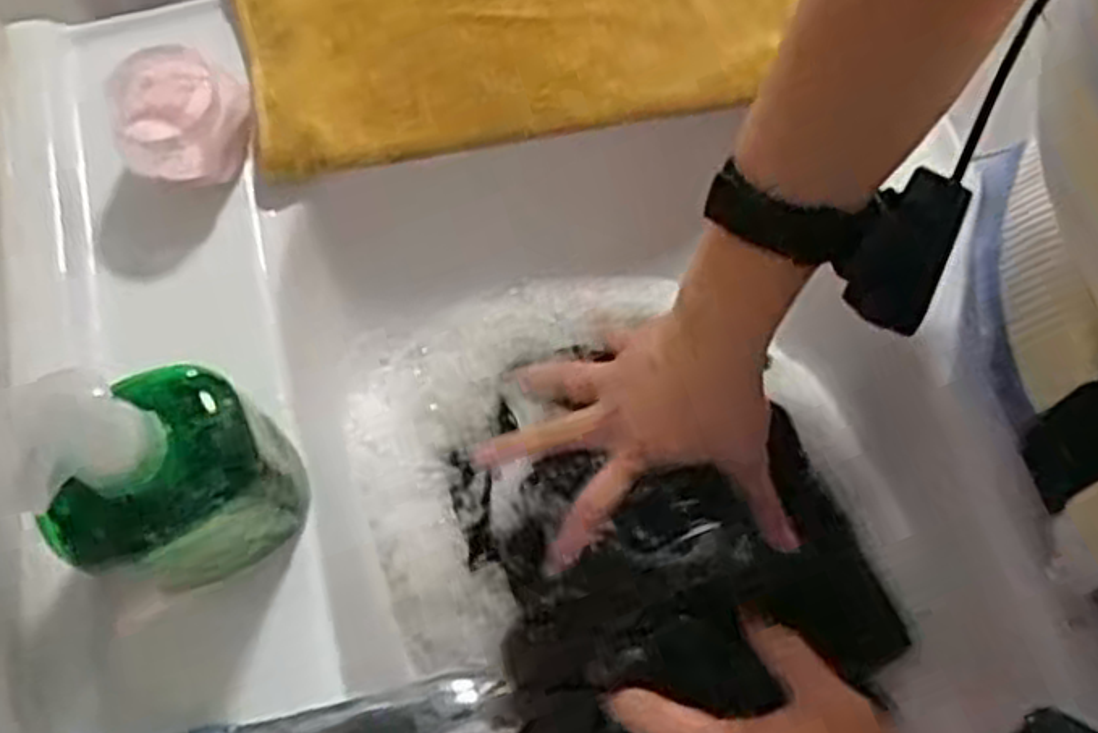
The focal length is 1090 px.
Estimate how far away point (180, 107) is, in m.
0.53
